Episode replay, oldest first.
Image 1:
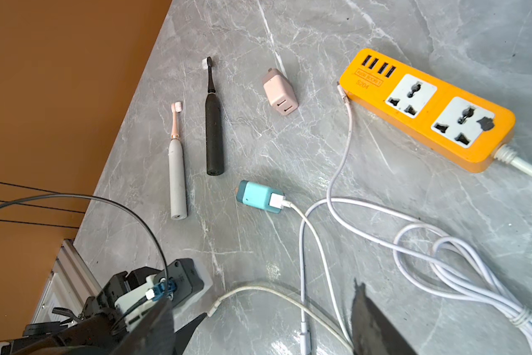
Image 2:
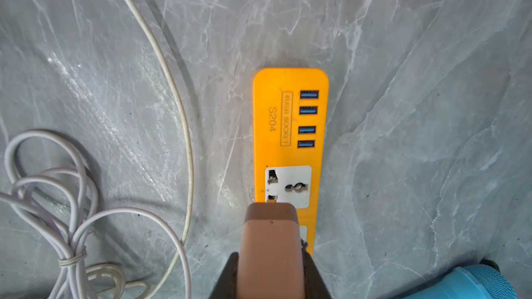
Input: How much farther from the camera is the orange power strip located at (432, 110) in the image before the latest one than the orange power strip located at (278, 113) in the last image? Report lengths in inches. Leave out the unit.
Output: 5.0
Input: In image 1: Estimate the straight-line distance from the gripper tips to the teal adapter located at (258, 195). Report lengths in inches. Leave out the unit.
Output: 9.9
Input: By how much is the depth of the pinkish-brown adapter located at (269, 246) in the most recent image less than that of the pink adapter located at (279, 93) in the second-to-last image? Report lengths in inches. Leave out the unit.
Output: 10.9
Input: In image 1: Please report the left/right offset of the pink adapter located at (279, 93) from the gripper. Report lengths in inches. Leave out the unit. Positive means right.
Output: 0.6
